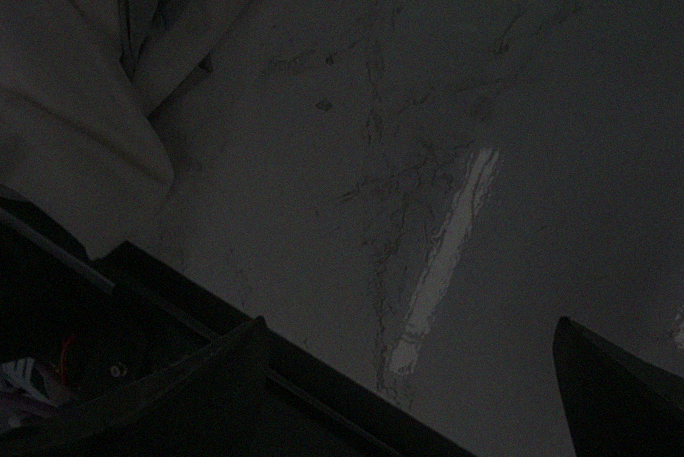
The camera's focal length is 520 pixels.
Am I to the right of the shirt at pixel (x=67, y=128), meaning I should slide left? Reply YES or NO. YES
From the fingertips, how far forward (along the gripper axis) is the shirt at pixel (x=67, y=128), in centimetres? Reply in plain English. Along the tool axis, the shirt at pixel (x=67, y=128) sits beyond the tool tip by 18.8 cm.
